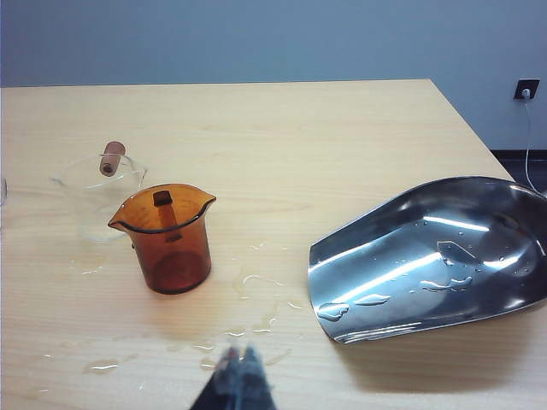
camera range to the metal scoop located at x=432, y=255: 289 millimeters
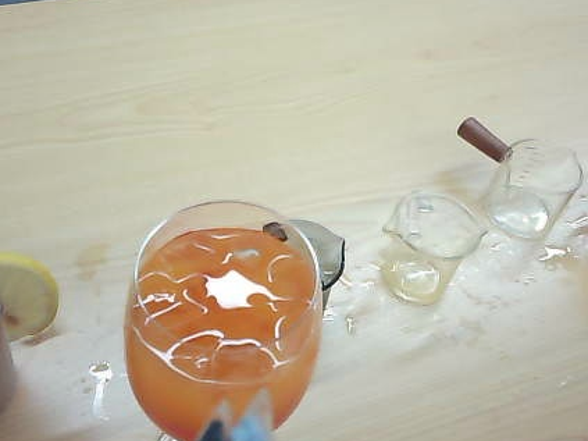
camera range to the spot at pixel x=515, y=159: 526 millimeters
